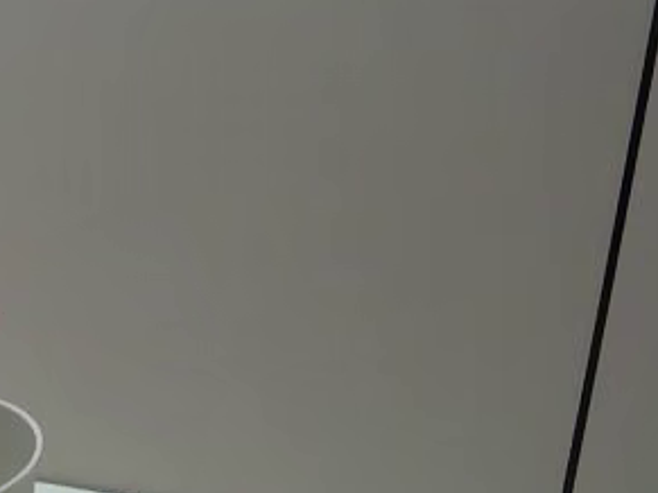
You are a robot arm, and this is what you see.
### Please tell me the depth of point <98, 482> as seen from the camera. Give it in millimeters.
That's 460 millimeters.

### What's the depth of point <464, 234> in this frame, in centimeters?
Point <464, 234> sits about 39.9 centimeters away.

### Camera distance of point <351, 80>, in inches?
About 15.2 inches.

